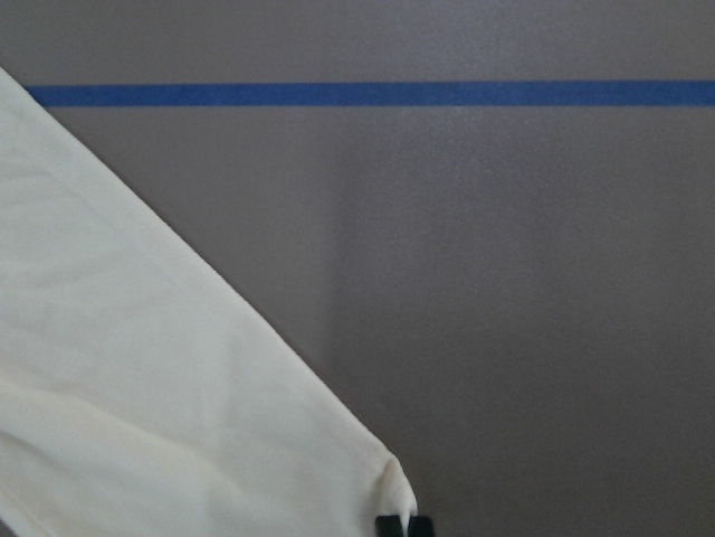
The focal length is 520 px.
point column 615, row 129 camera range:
18 cm.
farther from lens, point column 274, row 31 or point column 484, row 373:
Point column 274, row 31.
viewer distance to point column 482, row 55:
20 cm.
